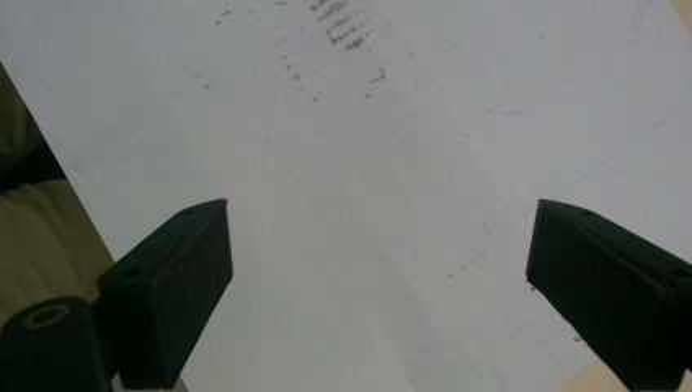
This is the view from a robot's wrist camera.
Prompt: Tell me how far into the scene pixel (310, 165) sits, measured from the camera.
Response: Depth: 0.27 metres.

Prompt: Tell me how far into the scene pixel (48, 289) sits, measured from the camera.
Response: Depth: 0.34 metres.

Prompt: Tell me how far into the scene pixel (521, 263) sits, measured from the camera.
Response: Depth: 0.28 metres.

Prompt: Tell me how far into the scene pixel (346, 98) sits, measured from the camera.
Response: Depth: 0.28 metres.

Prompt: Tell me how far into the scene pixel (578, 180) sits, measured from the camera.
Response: Depth: 0.29 metres.

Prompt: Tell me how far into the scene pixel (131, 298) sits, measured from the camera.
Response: Depth: 0.06 metres.

